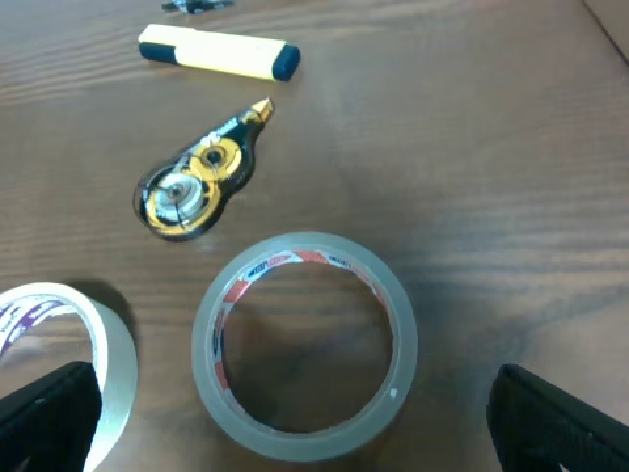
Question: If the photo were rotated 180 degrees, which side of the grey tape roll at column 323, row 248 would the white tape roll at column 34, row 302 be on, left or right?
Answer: right

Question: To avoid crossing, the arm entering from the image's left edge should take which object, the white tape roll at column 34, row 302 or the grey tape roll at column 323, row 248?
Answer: the white tape roll

